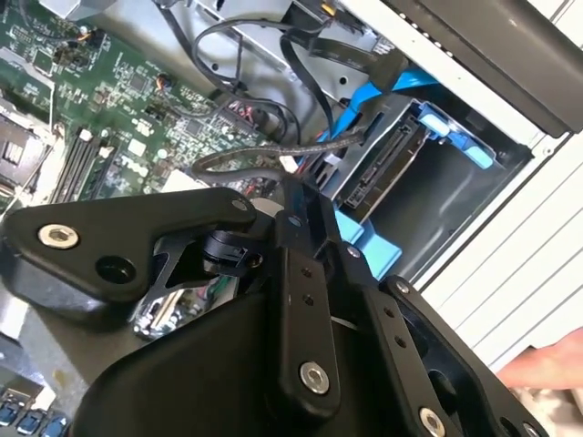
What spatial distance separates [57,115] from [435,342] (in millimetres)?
364

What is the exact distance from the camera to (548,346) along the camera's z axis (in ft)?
1.880

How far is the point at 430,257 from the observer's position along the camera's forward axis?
221mm

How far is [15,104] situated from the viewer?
0.324 metres

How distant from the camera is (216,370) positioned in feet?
0.217

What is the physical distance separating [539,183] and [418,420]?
370 mm

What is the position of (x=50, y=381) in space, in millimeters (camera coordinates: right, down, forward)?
(-42, 29, 63)

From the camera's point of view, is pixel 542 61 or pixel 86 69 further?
pixel 86 69

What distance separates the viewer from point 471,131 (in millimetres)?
191

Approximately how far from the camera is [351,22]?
20.8cm

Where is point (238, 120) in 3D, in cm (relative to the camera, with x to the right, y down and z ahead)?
(-4.7, -8.6, 32.2)

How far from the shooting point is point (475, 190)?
217 mm

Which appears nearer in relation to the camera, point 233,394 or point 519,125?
point 233,394

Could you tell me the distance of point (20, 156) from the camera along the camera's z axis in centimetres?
34.2

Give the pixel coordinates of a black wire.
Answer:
(255,154)

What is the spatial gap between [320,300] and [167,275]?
1.65 inches

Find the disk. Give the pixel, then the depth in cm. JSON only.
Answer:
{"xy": [383, 164], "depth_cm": 20.5}

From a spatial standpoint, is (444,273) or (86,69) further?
(444,273)

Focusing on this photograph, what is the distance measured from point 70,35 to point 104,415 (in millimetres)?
348
